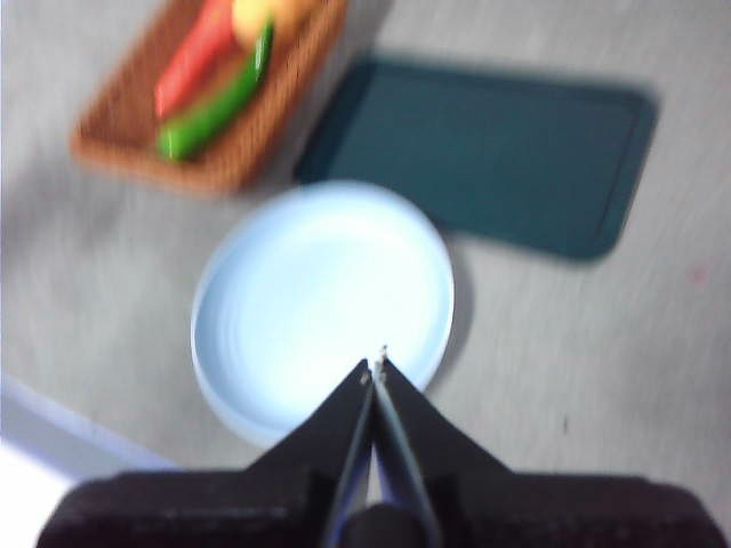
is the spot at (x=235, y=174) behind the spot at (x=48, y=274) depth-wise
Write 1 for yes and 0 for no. 0
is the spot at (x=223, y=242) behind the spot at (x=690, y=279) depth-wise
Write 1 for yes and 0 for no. 1
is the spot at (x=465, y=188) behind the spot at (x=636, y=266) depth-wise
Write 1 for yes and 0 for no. 1
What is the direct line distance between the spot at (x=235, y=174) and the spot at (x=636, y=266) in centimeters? approx 29.7 centimetres
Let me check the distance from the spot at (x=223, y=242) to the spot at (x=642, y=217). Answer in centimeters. Just about 33.1 centimetres.
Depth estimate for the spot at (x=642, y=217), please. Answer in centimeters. The depth is 35.9 centimetres.
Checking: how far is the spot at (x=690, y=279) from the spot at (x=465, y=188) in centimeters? Around 16.5 centimetres, point to point.
